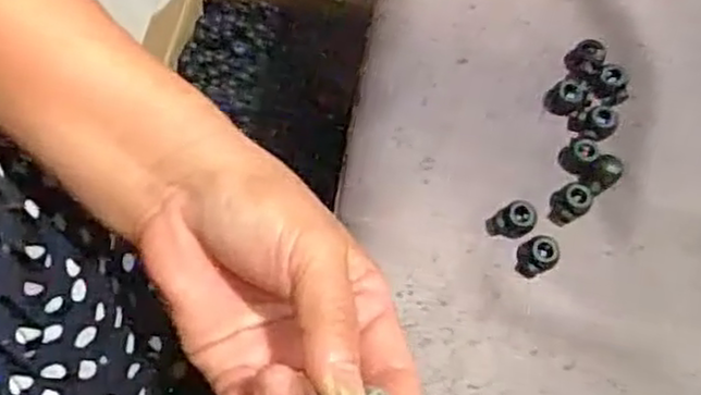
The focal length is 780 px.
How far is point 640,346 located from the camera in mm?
343

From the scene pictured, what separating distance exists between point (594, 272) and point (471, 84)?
0.108 metres

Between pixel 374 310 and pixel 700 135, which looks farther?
pixel 700 135

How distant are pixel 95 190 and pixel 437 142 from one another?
162 mm

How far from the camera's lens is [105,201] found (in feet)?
0.961

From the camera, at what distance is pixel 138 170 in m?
0.289

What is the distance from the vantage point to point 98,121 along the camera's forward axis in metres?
0.294

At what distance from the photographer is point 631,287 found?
13.92 inches

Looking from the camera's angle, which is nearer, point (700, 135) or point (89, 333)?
point (89, 333)

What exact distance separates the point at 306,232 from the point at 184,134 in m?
0.064

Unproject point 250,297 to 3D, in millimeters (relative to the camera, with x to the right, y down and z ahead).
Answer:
(-38, 38, 299)

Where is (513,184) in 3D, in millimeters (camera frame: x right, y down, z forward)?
(77, -6, 371)

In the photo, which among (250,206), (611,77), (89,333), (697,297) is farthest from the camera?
(611,77)

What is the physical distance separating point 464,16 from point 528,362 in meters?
0.177

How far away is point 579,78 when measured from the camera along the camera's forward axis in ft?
1.269

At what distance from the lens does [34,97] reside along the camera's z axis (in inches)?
11.70

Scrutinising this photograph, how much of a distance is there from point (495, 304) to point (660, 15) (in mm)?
180

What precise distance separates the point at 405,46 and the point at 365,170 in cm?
7.2

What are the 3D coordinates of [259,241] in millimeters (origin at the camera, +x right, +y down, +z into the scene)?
(-31, 15, 270)

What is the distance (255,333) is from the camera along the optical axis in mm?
298

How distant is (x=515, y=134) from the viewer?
38.0 cm

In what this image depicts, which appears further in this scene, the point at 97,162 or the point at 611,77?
the point at 611,77

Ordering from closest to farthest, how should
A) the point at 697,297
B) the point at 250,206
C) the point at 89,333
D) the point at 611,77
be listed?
the point at 250,206, the point at 89,333, the point at 697,297, the point at 611,77
